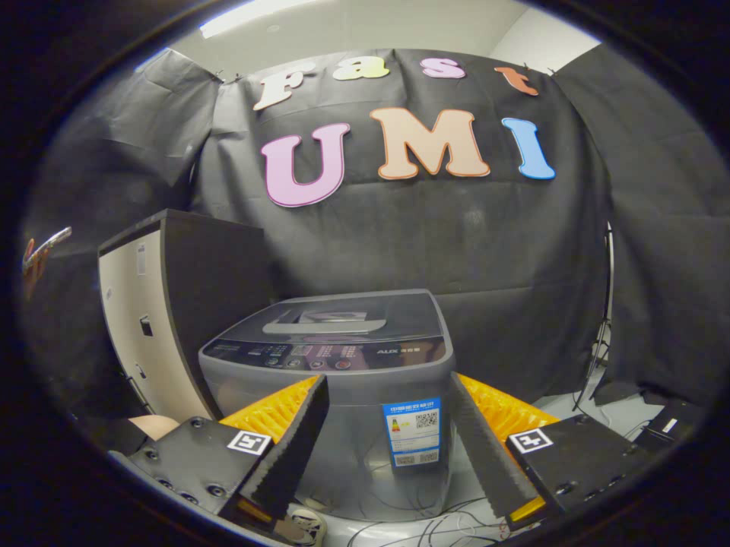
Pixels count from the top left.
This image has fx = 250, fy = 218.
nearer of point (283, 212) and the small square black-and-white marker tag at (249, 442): small square black-and-white marker tag at (249, 442)
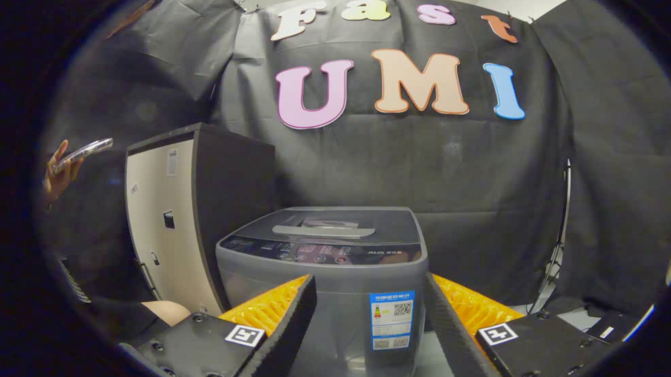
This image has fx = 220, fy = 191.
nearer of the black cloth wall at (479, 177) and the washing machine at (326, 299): washing machine
